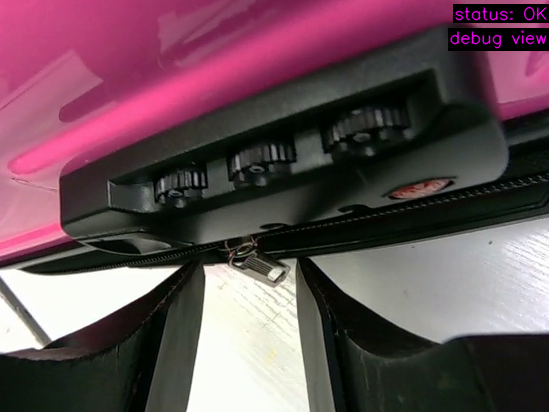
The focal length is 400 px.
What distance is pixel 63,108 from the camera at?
about 7.0 cm

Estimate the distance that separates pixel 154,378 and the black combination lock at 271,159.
about 5.0 cm

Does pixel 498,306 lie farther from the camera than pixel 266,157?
yes

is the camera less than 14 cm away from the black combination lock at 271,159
yes

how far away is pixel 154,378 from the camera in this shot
about 7.6 cm

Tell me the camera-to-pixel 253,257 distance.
about 15.1 cm

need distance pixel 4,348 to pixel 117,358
about 38.6 cm

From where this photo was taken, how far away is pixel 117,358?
about 6.2 cm

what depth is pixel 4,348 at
about 35.3 cm

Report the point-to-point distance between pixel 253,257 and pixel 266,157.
about 9.0 cm

